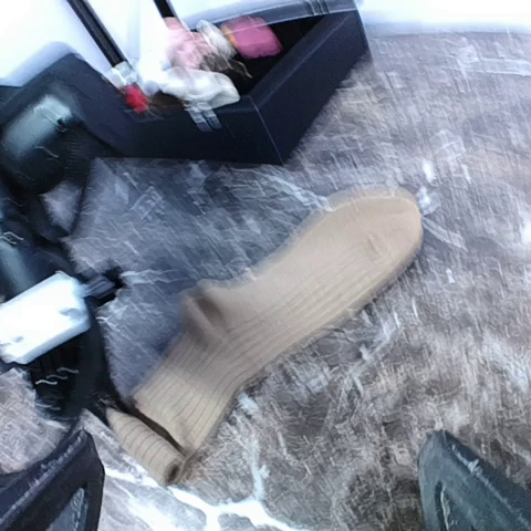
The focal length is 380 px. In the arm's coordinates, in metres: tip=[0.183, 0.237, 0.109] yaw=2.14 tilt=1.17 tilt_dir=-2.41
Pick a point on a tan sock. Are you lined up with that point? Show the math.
Tan sock: pixel (352, 248)
Where the gripper would land if lowered vertically: (337, 490)
Offset right in the picture ≈ 0.028 m
Offset up in the picture ≈ 0.157 m
Picture right, in the arm's axes = (cos(yaw), sin(yaw)) = (cos(2.14), sin(2.14)) = (-0.539, 0.842)
Picture up, in the arm's axes = (-sin(yaw), cos(yaw)) = (-0.842, -0.539)
Move = offset right × picture right + offset up × picture up = 0.028 × (-0.539, 0.842) + 0.157 × (-0.842, -0.539) = (-0.147, -0.061) m
New position = tip + move = (0.183, 0.237) + (-0.147, -0.061) = (0.036, 0.176) m
Distance to move = √((-0.147)² + (-0.061)²) = 0.159 m
Lined up (within 0.02 m)? 0.159 ≥ 0.02, so no
